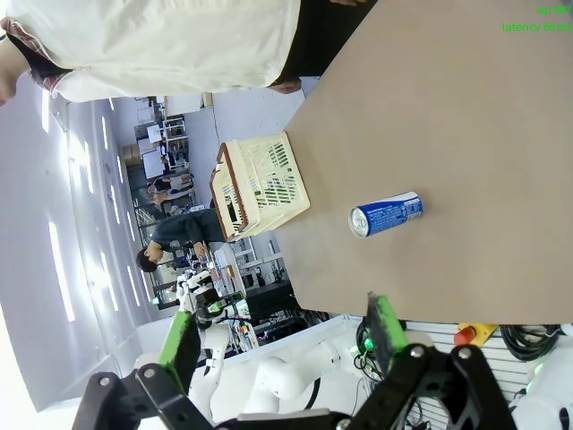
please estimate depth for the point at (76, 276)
3.28 m.
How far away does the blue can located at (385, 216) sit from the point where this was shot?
0.53 m.
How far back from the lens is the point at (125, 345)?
4.20 m.
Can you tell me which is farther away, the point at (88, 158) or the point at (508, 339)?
The point at (88, 158).
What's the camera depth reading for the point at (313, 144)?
0.85 m.
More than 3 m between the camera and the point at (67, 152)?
Yes.
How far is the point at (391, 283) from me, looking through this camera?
0.70 m.
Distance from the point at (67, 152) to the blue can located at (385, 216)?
4.61 m.
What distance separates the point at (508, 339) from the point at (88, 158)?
5.56 m.
